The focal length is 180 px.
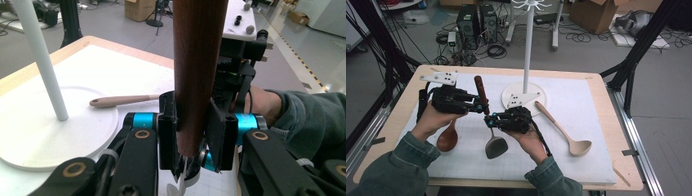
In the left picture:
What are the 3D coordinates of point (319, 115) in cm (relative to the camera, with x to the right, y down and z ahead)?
(25.7, 3.1, 30.9)

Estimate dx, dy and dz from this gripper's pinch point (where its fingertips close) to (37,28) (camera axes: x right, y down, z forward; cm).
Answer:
(-19.0, -10.0, 12.0)

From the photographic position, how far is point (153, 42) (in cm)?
226.2

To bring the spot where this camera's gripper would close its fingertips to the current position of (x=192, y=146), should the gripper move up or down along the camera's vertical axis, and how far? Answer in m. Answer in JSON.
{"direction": "down", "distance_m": 0.023}

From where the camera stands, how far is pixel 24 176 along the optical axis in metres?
0.264

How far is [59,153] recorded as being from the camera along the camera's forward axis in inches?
11.41

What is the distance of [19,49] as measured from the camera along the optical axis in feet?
4.968

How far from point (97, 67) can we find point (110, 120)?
0.729ft

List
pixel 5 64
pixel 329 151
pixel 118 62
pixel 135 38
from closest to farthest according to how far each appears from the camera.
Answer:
pixel 329 151 < pixel 118 62 < pixel 5 64 < pixel 135 38

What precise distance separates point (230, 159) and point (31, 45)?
29.1 centimetres

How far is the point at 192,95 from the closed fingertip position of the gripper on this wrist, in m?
0.029

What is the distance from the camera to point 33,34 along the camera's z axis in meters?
0.233

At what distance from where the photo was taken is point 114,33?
225.4 centimetres

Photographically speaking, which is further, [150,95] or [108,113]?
[150,95]

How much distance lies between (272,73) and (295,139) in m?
2.226

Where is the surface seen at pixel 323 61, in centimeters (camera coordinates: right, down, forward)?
(237.7, -57.3, 277.4)

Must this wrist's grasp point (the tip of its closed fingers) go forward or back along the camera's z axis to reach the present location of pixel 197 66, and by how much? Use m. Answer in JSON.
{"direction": "back", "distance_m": 0.035}

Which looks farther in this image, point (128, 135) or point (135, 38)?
point (135, 38)

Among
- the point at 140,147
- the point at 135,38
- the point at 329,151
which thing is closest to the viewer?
the point at 140,147

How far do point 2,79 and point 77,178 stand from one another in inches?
20.15

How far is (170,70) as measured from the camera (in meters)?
0.584

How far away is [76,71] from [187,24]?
1.617ft

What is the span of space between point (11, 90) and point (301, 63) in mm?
3272

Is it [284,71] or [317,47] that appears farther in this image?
[317,47]

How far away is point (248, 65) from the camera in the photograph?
213 mm

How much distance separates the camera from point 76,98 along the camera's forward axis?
0.389m

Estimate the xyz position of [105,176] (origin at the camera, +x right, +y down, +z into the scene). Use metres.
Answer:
(-0.021, 0.025, 0.056)
